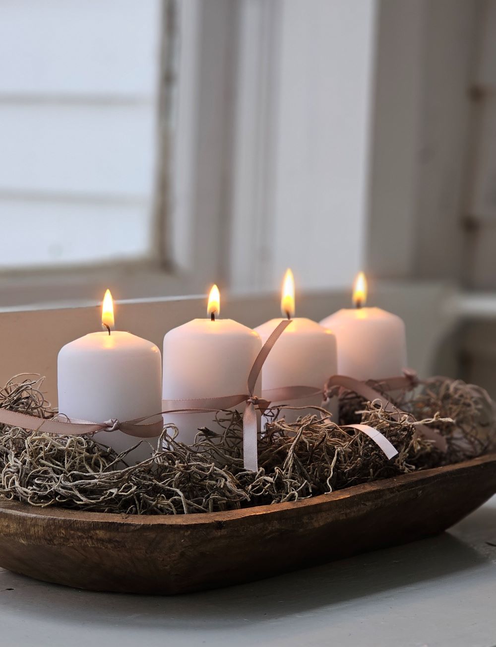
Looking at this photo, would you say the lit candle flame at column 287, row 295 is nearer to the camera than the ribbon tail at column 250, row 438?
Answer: No
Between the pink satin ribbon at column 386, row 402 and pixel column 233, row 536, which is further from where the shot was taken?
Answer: The pink satin ribbon at column 386, row 402, I'd say.
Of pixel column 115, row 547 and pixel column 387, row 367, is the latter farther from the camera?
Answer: Yes
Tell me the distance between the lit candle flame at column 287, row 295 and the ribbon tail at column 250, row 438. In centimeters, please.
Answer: Estimated: 16.6 centimeters.
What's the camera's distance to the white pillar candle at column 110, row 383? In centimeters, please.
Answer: About 84.3 centimeters from the camera.
